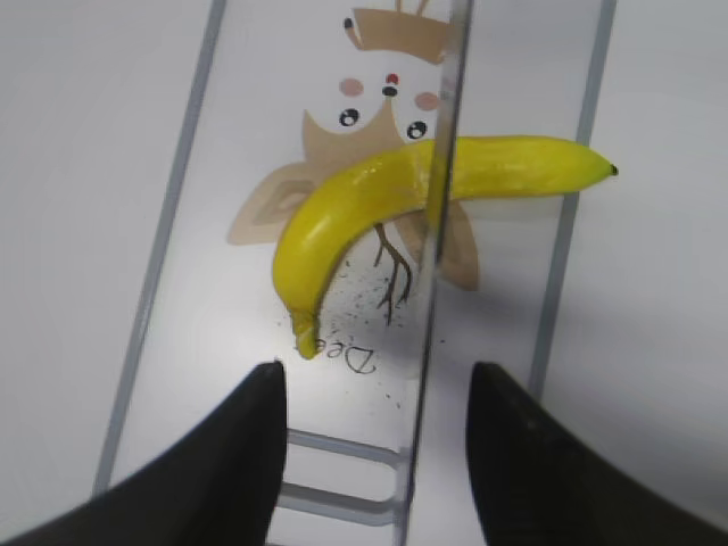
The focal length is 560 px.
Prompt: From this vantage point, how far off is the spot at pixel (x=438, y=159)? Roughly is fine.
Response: 0.28 m

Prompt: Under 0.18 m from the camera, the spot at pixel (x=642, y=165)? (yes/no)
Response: No

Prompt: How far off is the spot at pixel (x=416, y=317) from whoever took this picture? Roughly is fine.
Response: 0.31 m

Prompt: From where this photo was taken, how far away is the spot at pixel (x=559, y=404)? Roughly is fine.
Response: 0.31 m

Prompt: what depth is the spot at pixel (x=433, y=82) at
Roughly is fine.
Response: 0.31 m

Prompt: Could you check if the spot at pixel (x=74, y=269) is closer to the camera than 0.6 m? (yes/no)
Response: Yes

